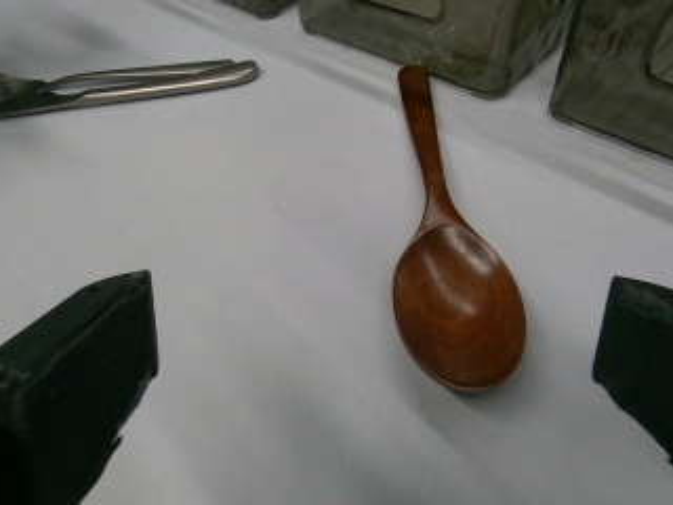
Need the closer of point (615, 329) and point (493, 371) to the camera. point (615, 329)
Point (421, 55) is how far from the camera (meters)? 0.241
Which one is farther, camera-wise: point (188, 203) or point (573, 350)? point (188, 203)
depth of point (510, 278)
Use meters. 0.152
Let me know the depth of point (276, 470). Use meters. 0.134
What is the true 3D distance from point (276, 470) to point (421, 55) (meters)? 0.209
